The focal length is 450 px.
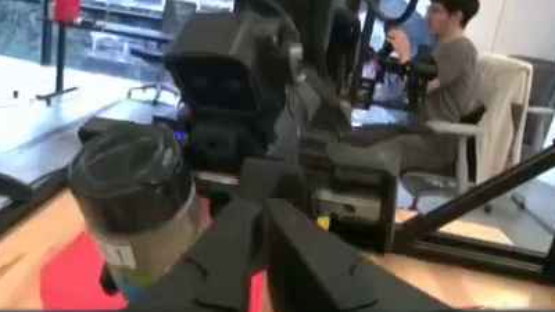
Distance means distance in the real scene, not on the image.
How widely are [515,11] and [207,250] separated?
4.600 metres

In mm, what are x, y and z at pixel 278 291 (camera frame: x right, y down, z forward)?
(0, 27, 92)

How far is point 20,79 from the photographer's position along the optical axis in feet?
13.367

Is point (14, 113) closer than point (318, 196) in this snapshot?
No

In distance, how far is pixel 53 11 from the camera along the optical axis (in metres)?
3.671

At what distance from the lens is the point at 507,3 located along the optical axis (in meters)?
4.015

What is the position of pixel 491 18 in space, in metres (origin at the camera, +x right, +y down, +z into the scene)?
(1.812, -1.178, 4.041)

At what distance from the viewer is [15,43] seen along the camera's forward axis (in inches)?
170.81

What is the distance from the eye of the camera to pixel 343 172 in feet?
0.716

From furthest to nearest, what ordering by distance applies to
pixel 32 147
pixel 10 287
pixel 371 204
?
pixel 32 147, pixel 10 287, pixel 371 204

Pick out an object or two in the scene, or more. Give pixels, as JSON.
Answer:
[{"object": "person", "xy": [455, 40]}]

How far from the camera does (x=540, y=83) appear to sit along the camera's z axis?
392.6 cm

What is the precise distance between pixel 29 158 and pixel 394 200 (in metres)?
2.960

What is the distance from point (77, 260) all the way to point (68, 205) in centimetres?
22.4

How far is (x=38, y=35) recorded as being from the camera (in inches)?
170.04

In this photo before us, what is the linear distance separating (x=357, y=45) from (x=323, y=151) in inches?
5.80

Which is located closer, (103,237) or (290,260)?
(290,260)

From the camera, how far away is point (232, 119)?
0.242 m
